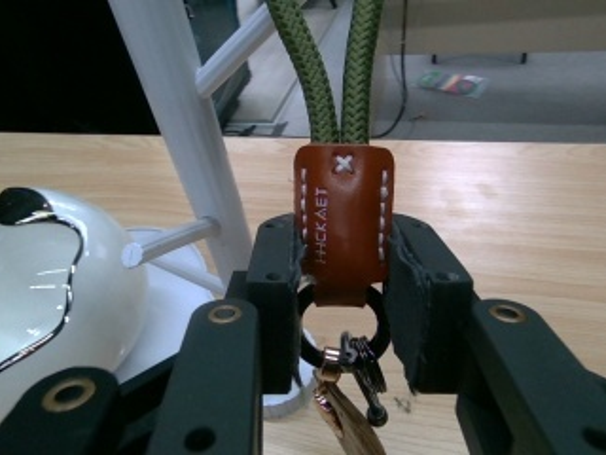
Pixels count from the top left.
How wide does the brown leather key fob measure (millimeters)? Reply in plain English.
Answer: Width-wise, the brown leather key fob comes in at 22 millimeters.
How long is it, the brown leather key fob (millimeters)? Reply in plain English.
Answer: Along its longest axis, the brown leather key fob measures 37 millimeters.
